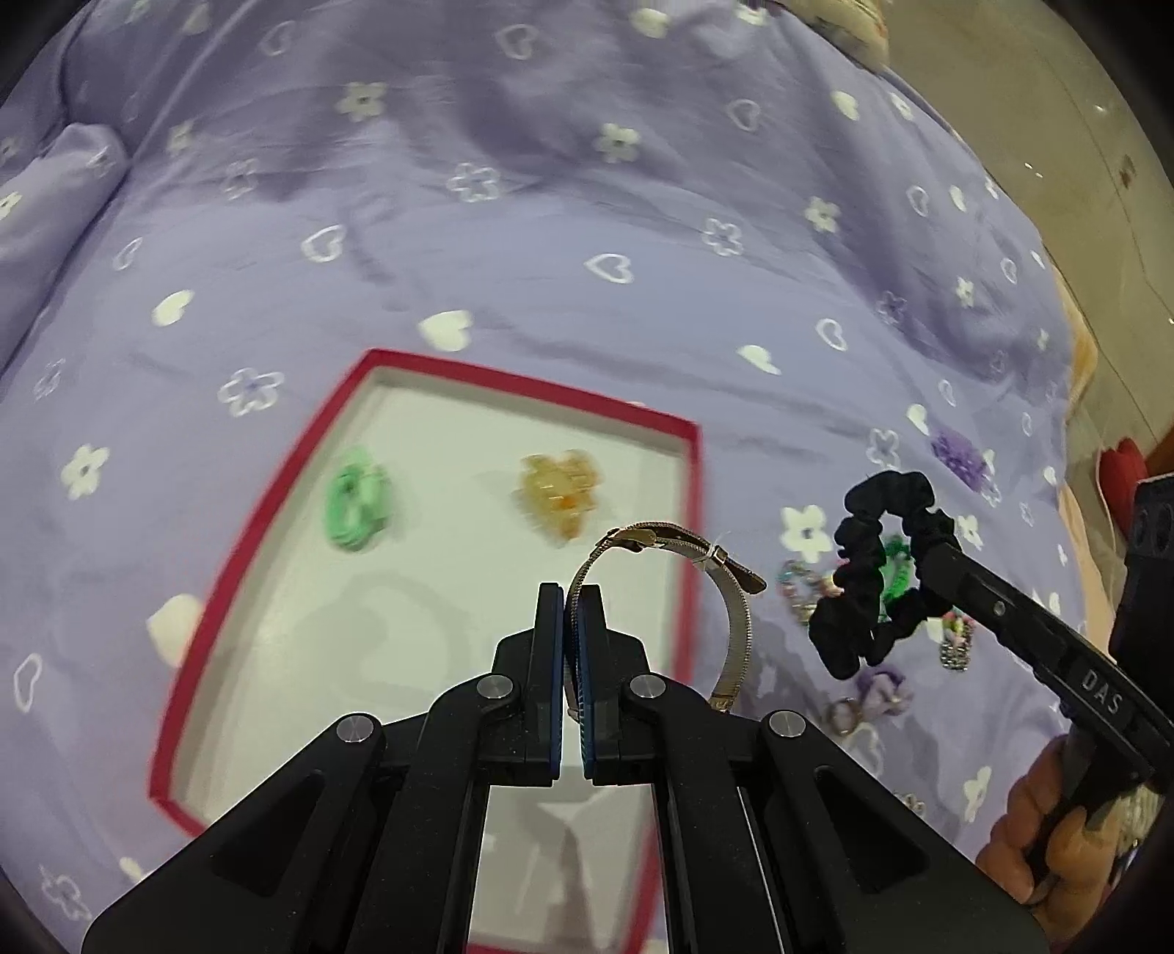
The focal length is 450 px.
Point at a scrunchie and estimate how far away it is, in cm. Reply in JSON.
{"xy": [857, 579], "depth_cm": 14.6}
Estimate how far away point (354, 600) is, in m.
0.197
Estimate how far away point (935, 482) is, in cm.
32.7
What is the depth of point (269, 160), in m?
0.271
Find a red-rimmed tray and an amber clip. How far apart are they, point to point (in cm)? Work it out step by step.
Red-rimmed tray: pixel (696, 487), depth ≈ 23.6 cm
Amber clip: pixel (558, 487), depth ≈ 22.6 cm
Difference across the image ≈ 7.4 cm
Depth difference = 23.6 - 22.6 = 1.0 cm
Distance = √(difference across the image² + depth difference²) = √(7.4² + 1.0²) = 7.5 cm
